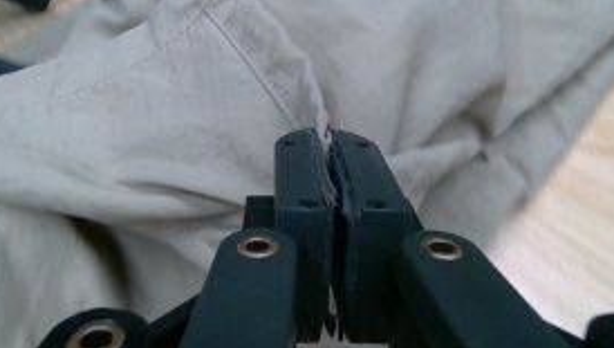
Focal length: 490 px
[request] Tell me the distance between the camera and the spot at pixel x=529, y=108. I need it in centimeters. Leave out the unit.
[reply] 21.2
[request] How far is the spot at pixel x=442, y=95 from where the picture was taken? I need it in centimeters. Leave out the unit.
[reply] 19.2
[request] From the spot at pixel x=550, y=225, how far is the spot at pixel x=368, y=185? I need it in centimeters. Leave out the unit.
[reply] 12.5
